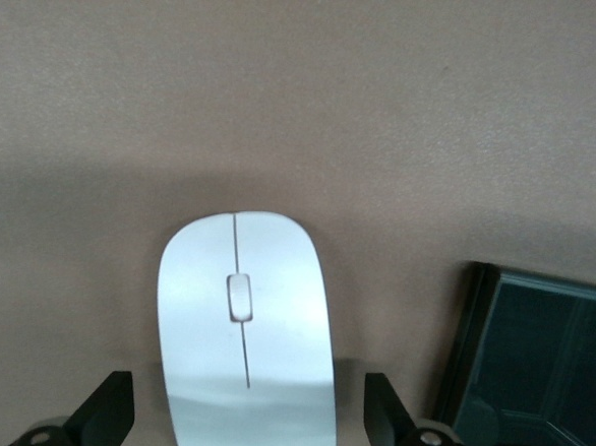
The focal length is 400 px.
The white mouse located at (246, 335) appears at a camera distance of 12.5 cm.
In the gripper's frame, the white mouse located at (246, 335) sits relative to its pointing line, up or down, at 3.8 cm up.
